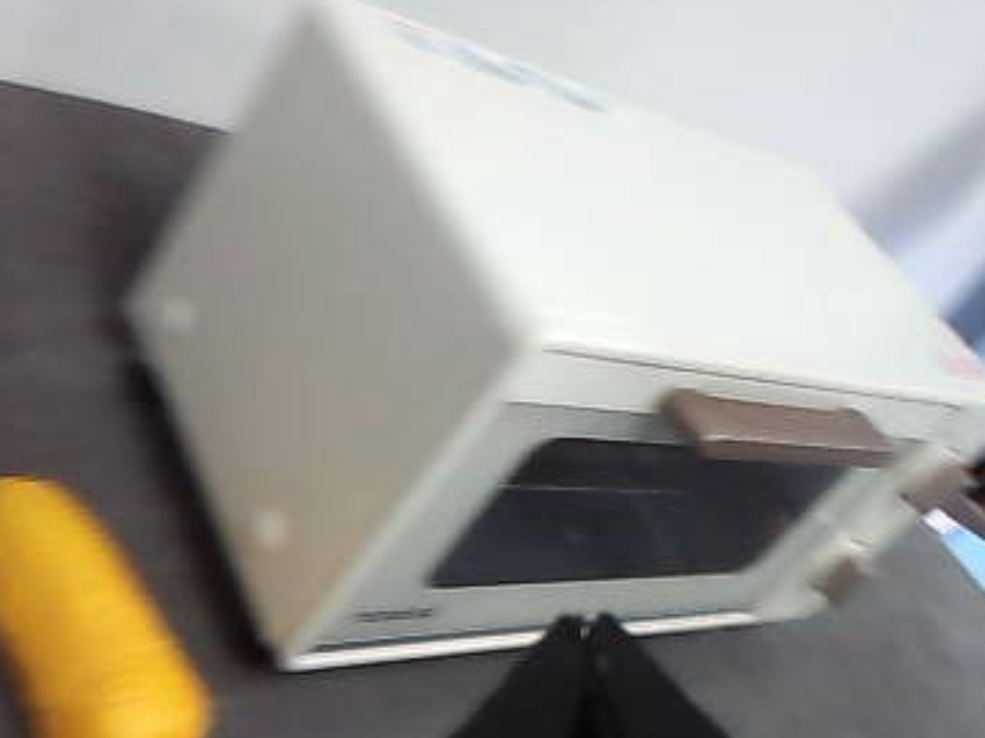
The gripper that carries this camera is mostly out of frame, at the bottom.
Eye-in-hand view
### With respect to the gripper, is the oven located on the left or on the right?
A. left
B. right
A

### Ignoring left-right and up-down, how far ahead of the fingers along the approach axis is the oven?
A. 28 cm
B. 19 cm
A

